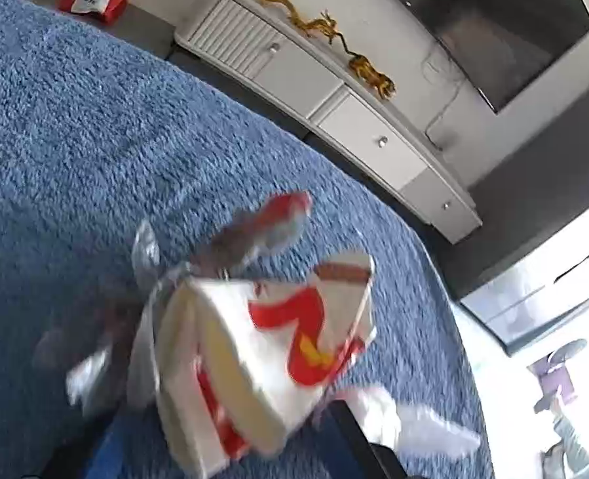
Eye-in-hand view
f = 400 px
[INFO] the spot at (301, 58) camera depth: 143.3 cm
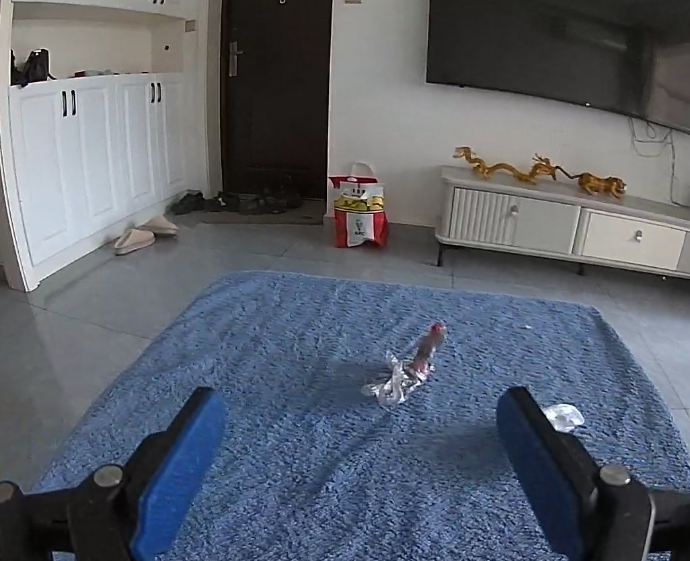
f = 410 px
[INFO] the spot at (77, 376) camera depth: 110.9 cm
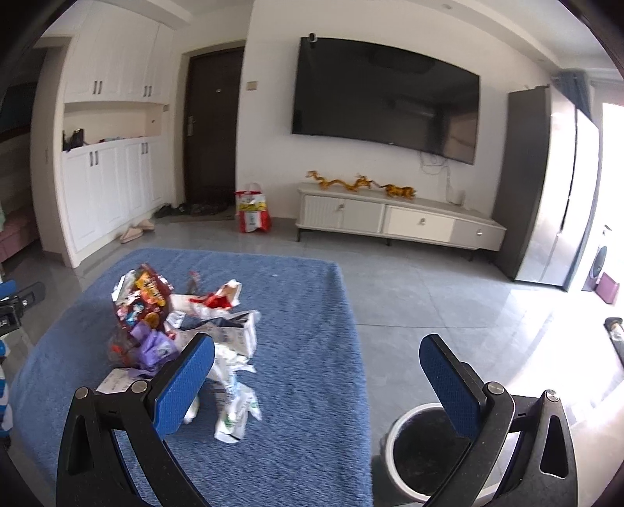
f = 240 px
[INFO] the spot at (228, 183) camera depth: 250.2 cm
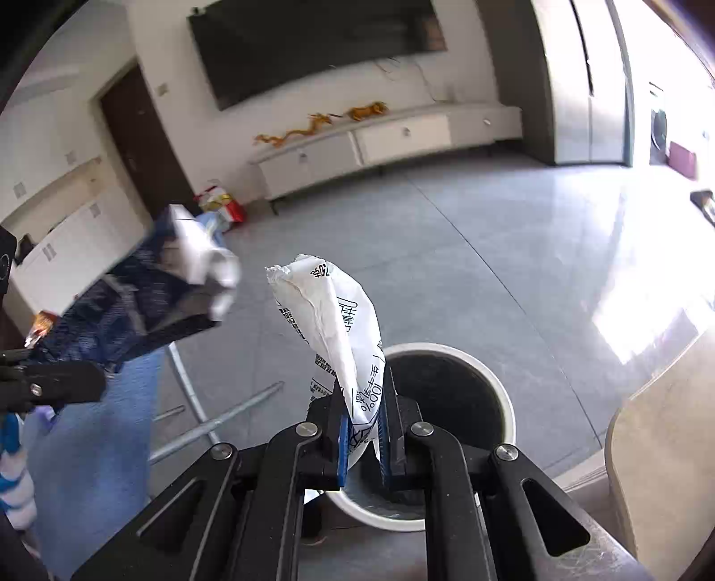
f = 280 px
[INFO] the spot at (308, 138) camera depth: 139.5 cm
